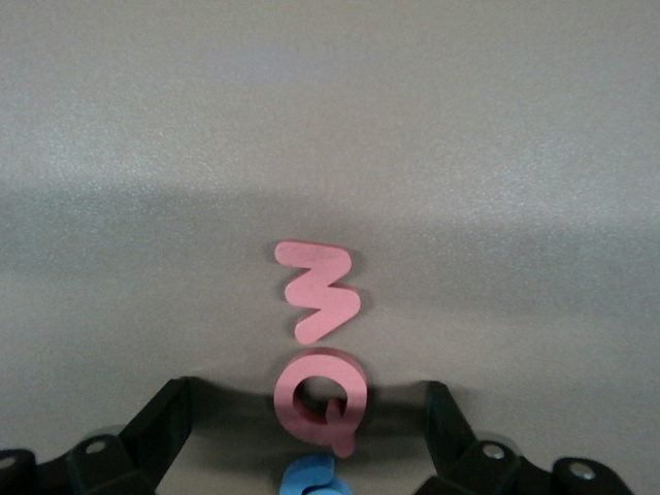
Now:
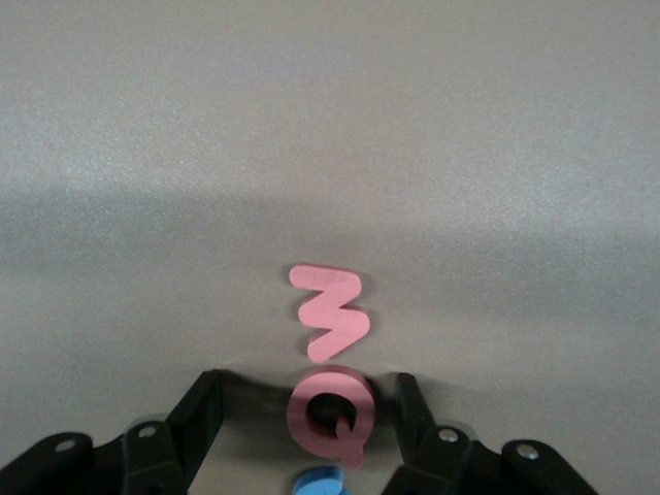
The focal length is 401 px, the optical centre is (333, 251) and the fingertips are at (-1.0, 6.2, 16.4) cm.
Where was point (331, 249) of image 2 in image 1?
[319, 225]
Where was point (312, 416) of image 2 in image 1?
[301, 400]
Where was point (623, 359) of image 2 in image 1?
[633, 357]
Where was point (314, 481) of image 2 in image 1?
[303, 469]
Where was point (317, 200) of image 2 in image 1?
[309, 189]
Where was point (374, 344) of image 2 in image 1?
[366, 326]
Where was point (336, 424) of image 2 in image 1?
[326, 409]
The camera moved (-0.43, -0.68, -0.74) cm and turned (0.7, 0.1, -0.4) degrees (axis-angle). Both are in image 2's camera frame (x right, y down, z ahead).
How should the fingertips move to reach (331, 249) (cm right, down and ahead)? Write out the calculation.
Same point in image 1: (319, 225)
Lens distortion: small
Corrected for the turn = (319, 225) rotated by (-0.7, -0.1, 0.4) degrees = (318, 230)
Disparity in y = 230 − 249 = -19 px
Pixels from centre = 230 − 251 = -21 px
Depth = (focal length × move down − pixels from centre × move ahead) / disparity = (401 × (-0.68) − (-21) × (-0.74)) / (-19) = (-272.68 − 15.54) / (-19) = -288.22 / (-19) = 15.2 cm
Right of the camera = (x − centre x) × depth / focal length = (331 − 333) × 15.2 / 401 = -0.1 cm
Down from the camera = (y − centre y) × depth / focal length = (249 − 251) × 15.2 / 401 = -0.1 cm
From the fingertips = (right, down, depth) − fingertips = (-0.1, -0.1, 15.2) − (-1.0, 6.2, 16.4) = (0.9, -6.3, -1.2) cm
Between the fingers? no
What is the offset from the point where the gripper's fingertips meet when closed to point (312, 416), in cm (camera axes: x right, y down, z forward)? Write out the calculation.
Same point in image 1: (301, 400)
Lens distortion: small
Corrected for the turn = (301, 400) rotated by (-0.7, -0.1, 0.4) degrees = (299, 405)
Disparity in x = 299 − 312 = -13 px
Pixels from centre = 299 − 333 = -34 px
Depth = (focal length × move right − pixels from centre × move ahead) / disparity = (401 × (-0.43) − (-34) × (-0.74)) / (-13) = (-172.43 − 25.16) / (-13) = -197.59 / (-13) = 15.2 cm
Right of the camera = (x − centre x) × depth / focal length = (312 − 333) × 15.2 / 401 = -0.8 cm
Down from the camera = (y − centre y) × depth / focal length = (416 − 251) × 15.2 / 401 = 6.3 cm
From the fingertips = (right, down, depth) − fingertips = (-0.8, 6.3, 15.2) − (-1.0, 6.2, 16.4) = (0.2, 0.1, -1.2) cm
Between the fingers? yes
